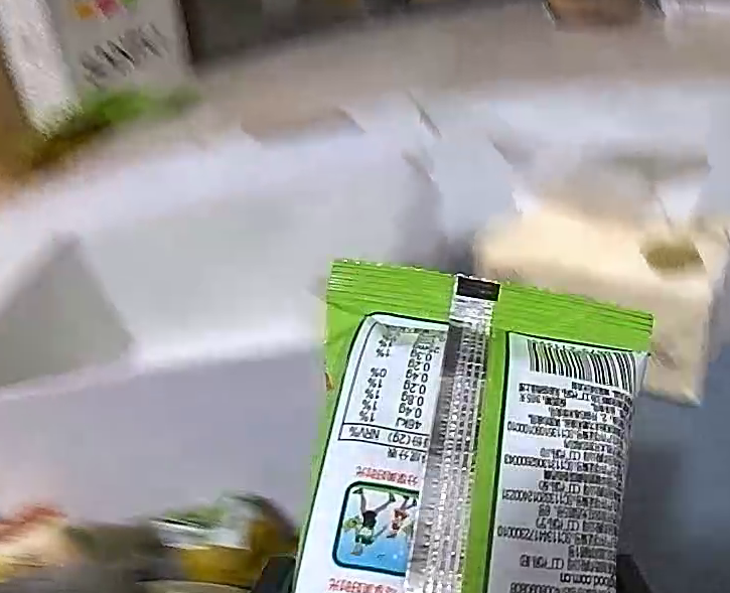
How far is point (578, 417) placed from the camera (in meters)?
0.114

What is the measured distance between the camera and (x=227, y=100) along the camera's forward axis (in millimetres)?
651

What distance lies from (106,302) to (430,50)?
0.391m

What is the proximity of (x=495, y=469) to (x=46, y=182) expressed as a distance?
2.172ft

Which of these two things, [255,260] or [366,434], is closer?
[366,434]

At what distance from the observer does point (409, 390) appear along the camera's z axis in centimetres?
12.1

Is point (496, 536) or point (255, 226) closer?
point (496, 536)

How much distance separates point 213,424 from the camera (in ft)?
0.809

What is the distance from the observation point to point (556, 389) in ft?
0.390

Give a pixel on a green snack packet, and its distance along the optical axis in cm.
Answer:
(470, 590), 9.2 cm

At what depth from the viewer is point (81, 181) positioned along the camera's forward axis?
1.834 ft

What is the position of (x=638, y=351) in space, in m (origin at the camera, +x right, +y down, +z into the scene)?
(0.060, 0.011, 0.126)

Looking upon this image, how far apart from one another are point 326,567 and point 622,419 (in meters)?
0.064

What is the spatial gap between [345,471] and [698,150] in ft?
0.755

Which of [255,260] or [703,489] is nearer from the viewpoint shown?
[703,489]

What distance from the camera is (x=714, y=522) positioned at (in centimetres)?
23.1

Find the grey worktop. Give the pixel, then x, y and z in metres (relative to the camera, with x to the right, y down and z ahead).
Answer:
[717, 499], at (0.162, 0.089, 0.240)

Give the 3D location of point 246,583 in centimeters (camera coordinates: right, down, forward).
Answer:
(-5.6, 12.4, 25.0)

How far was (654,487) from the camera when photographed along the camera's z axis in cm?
25.6
